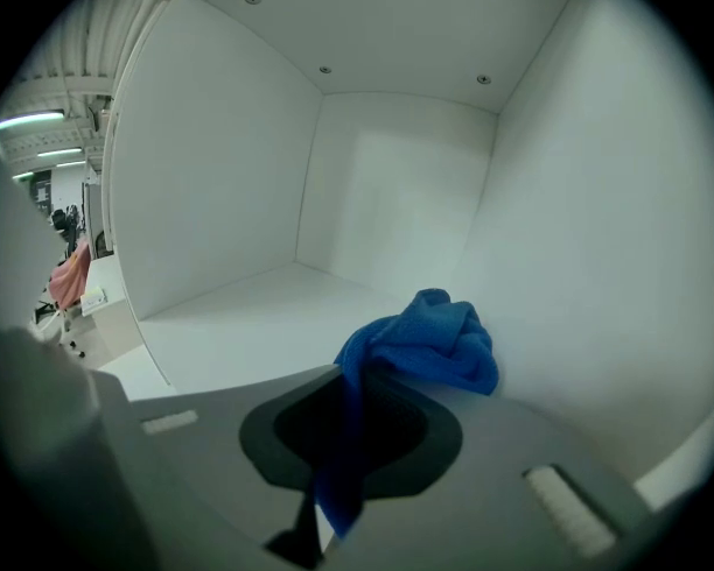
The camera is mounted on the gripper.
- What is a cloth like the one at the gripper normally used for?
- It is normally used for wiping or drying things.
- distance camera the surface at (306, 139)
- ~213 millimeters
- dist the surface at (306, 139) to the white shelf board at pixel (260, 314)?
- ~255 millimeters
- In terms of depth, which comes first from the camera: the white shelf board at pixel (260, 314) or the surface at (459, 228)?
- the white shelf board at pixel (260, 314)
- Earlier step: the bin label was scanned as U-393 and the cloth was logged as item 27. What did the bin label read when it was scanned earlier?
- The bin label read U-393.
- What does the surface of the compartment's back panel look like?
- It is plain, smooth and white, with no printed pattern.
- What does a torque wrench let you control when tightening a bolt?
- How much torque is applied
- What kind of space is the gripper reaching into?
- It is reaching into a white box-like compartment with plain panels.
